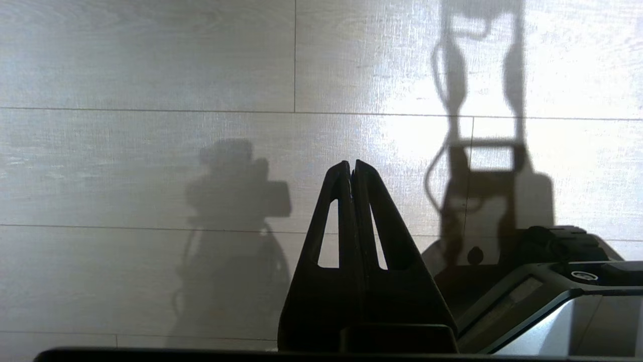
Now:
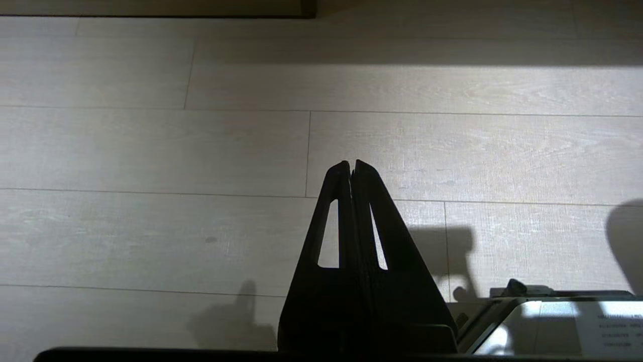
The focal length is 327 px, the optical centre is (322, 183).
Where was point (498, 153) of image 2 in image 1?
[558, 47]
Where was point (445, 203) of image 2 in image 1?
[474, 119]
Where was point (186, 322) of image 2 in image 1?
[167, 260]
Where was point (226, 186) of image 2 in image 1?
[189, 98]
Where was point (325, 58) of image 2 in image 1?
out of view
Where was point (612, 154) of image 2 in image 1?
out of view
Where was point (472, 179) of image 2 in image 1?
[515, 85]
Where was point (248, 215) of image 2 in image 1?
[222, 137]
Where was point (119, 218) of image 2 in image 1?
[61, 144]
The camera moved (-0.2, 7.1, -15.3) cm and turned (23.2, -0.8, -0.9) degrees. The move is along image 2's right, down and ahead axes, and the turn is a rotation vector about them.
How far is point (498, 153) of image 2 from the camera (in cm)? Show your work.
In image 1: (558, 47)
Lens distortion: small
Without the rotation = (558, 47) rotated by (-23.2, 0.8, 0.9) degrees = (548, 189)
Disparity in x = 548 - 498 = 50 px
Pixels from centre = 548 - 322 = 226 px
Depth = (focal length × move right - pixels from centre × move ahead) / disparity = (327 × (-0.2) - 226 × (-15.3)) / 50 = (-65.4 - (-3457.8)) / 50 = 3392.4 / 50 = 67.8 cm
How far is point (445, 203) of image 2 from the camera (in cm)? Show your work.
In image 1: (474, 119)
Lens distortion: small
Without the rotation = (474, 119) rotated by (-23.2, 0.8, 0.9) degrees = (480, 256)
Disparity in y = 256 - 203 = 53 px
Pixels from centre = 256 - 183 = 73 px
Depth = (focal length × move down - pixels from centre × move ahead) / disparity = (327 × 7.1 - 73 × (-15.3)) / 53 = (2321.7 - (-1116.9)) / 53 = 3438.6 / 53 = 64.9 cm
